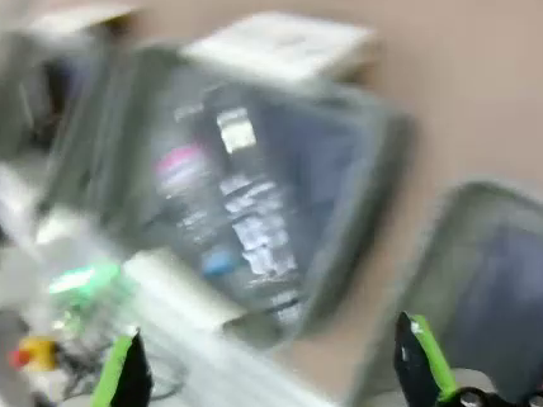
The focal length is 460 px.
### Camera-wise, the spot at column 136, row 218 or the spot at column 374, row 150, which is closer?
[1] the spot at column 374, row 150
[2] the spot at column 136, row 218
1

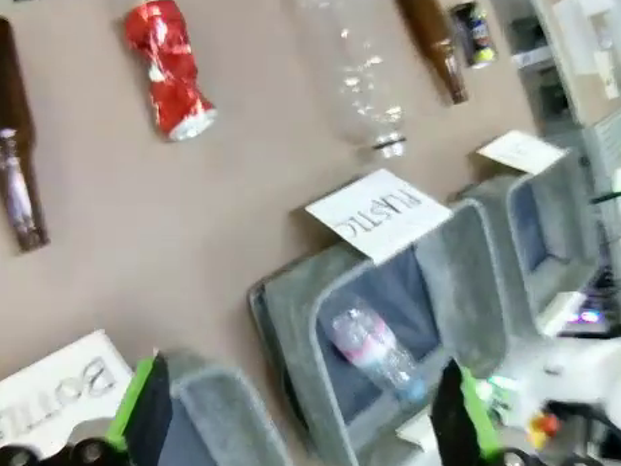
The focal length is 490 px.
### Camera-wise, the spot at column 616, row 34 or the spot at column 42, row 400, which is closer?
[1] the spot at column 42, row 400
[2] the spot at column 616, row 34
1

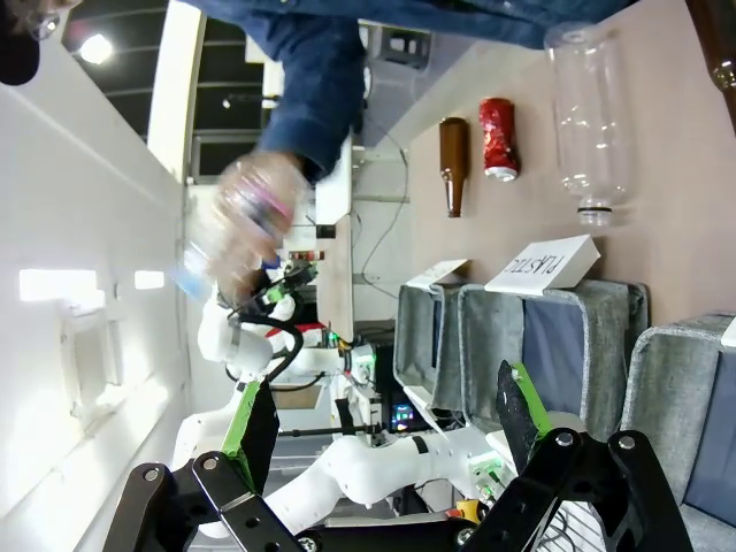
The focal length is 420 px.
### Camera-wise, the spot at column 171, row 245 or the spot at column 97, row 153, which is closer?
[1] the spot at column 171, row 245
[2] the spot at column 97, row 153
2

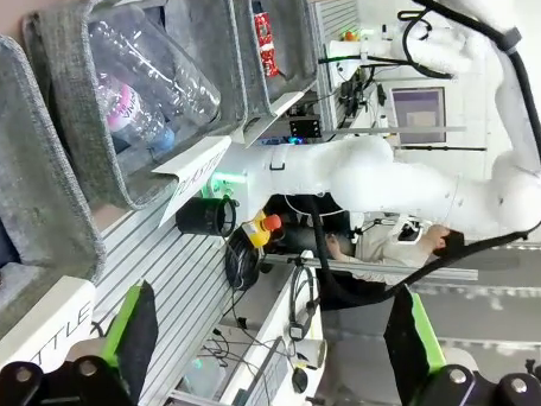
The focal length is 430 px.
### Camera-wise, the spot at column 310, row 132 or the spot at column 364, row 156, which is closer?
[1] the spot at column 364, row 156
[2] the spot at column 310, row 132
1

